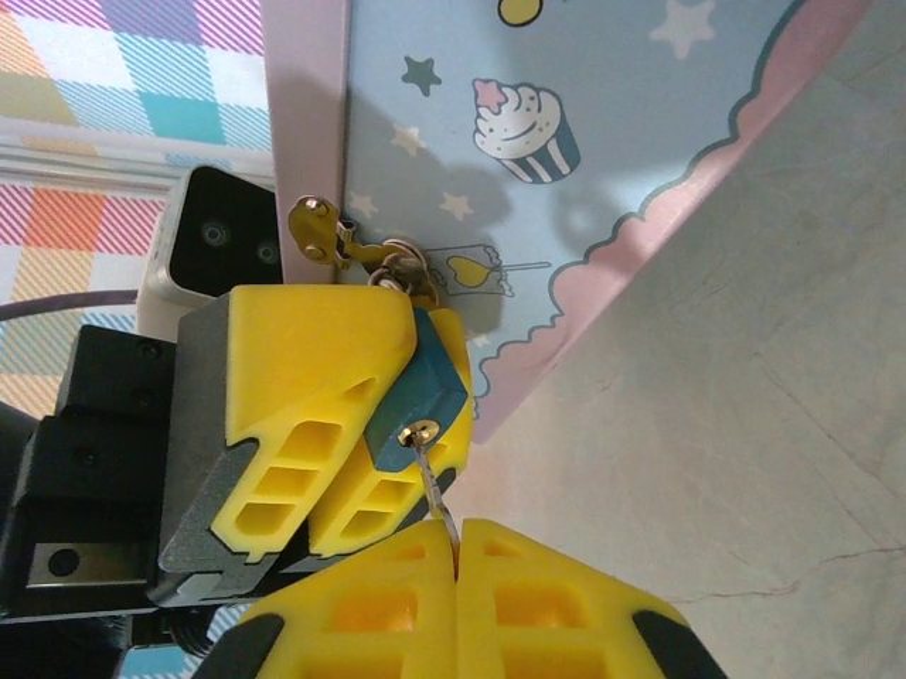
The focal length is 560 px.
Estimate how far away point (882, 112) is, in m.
0.120
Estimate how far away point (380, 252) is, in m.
0.121
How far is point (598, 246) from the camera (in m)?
0.101
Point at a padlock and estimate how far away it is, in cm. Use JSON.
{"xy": [422, 395], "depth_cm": 10.1}
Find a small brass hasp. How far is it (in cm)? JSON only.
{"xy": [322, 228], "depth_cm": 12.2}
